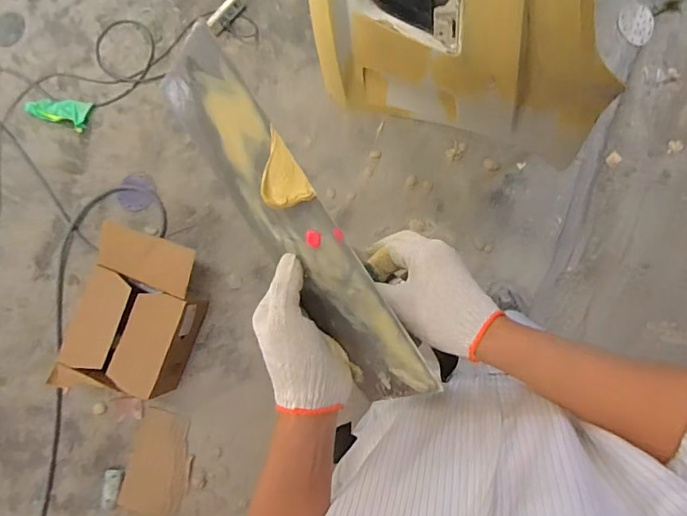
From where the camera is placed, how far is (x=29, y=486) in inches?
62.31

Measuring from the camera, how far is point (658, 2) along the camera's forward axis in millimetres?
1372

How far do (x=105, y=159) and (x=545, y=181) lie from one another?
1.57m

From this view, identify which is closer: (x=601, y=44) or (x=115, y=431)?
(x=601, y=44)

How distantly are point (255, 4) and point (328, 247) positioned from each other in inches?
64.59

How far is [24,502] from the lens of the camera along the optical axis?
1586mm

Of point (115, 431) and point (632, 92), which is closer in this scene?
point (632, 92)

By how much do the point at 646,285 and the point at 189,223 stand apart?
59.91 inches

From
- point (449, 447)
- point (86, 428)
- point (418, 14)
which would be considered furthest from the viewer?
point (86, 428)

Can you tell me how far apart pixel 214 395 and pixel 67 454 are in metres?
0.48

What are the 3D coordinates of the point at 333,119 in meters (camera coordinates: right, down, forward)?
(-0.028, -0.492, 1.544)

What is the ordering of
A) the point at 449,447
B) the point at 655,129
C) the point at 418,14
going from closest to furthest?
the point at 449,447
the point at 418,14
the point at 655,129

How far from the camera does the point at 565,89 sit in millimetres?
696

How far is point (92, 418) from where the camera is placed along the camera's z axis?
1.55 meters

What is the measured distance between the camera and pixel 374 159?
1517 millimetres

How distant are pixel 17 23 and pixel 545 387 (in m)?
2.23

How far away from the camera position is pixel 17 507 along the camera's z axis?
1.58 m

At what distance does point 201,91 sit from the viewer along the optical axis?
14.28 inches

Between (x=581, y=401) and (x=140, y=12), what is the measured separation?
1.91m

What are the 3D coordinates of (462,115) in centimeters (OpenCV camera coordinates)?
(20.9, -24.9, 74.2)

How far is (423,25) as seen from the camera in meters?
0.64

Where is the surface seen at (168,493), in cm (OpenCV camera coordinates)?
(-53.8, 72.9, 151.6)

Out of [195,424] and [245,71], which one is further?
[245,71]
